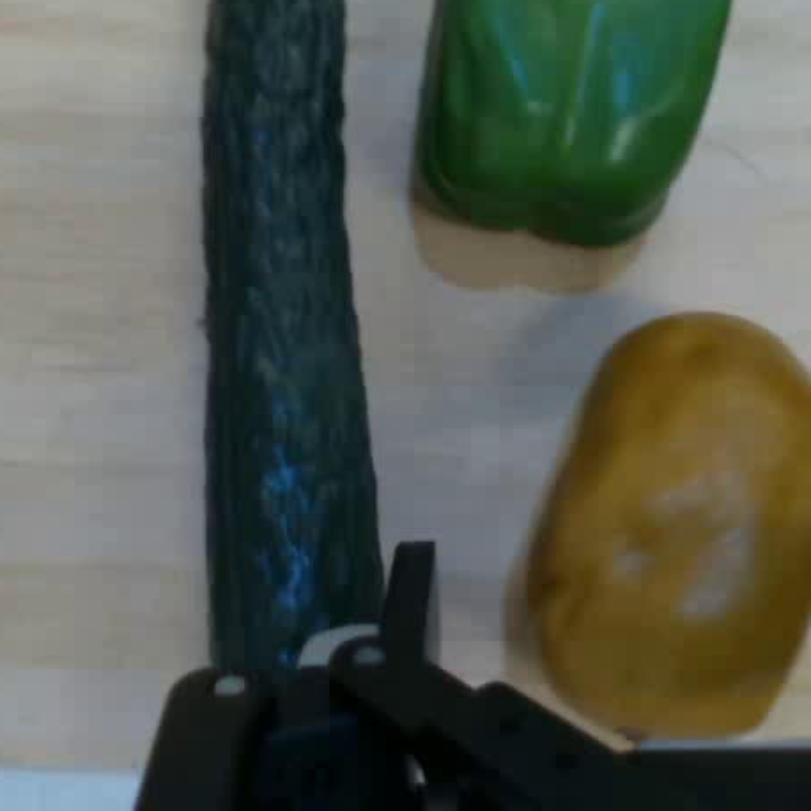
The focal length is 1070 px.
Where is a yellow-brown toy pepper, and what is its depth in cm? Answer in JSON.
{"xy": [693, 521], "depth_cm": 20.5}
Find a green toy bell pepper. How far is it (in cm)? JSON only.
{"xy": [572, 94], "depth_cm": 22.9}
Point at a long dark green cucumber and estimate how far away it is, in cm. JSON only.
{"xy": [282, 316], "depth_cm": 23.9}
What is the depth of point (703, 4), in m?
0.234
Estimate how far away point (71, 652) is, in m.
0.259
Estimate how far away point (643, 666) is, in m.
0.203
